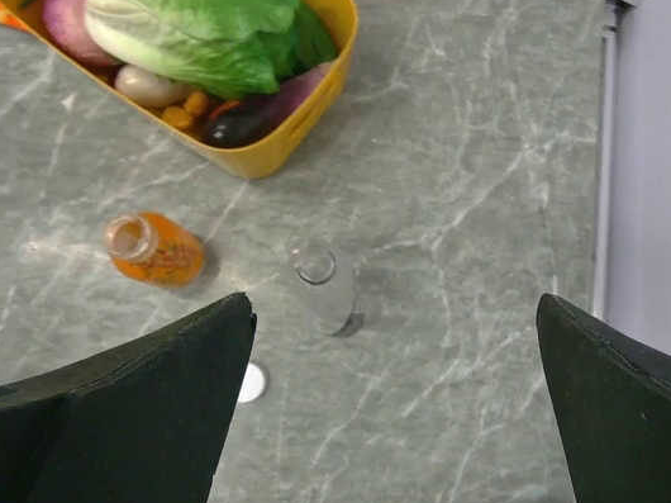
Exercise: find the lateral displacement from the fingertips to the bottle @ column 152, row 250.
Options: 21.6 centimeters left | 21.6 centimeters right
21.6 centimeters left
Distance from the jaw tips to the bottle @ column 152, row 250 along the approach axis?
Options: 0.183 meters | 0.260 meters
0.183 meters
